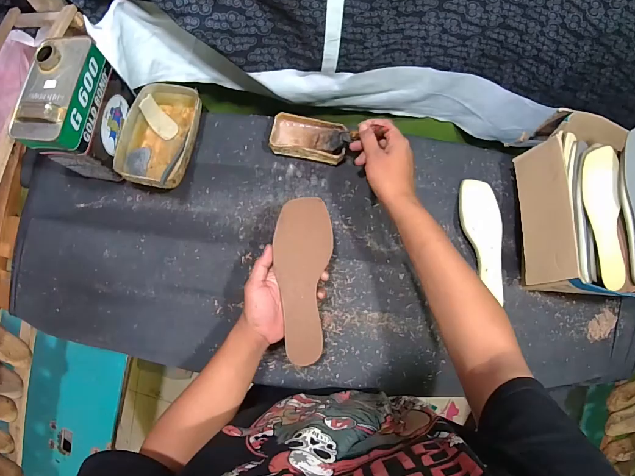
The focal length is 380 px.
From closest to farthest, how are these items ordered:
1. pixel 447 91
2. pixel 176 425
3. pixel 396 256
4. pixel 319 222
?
1. pixel 176 425
2. pixel 319 222
3. pixel 396 256
4. pixel 447 91

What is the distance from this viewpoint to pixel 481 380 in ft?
1.25

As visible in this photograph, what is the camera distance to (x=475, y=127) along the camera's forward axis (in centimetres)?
95.5

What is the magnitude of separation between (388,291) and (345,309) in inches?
3.11

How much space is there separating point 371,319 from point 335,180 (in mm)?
247

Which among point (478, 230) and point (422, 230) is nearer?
point (422, 230)

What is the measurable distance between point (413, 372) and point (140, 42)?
84.9cm

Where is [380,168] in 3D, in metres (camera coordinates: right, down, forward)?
(0.088, -0.094, 0.507)

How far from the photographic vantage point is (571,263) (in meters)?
0.49

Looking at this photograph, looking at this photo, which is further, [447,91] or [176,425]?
[447,91]

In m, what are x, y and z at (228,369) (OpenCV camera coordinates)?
(-0.116, 0.177, 0.474)

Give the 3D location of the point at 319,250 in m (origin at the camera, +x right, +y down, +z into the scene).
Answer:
(0.002, 0.017, 0.532)

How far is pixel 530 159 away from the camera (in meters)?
0.56

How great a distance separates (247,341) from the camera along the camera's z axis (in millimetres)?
493

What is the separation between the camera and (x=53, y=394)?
775 millimetres

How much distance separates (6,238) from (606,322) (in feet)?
4.27

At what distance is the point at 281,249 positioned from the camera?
0.53 meters

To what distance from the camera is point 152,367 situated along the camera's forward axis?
1346 mm

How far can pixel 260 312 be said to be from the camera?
1.651 ft

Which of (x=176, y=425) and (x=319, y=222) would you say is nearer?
(x=176, y=425)

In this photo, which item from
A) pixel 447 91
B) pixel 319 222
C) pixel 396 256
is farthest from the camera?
pixel 447 91

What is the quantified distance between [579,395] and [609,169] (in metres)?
0.75

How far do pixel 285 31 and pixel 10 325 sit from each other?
103.4cm
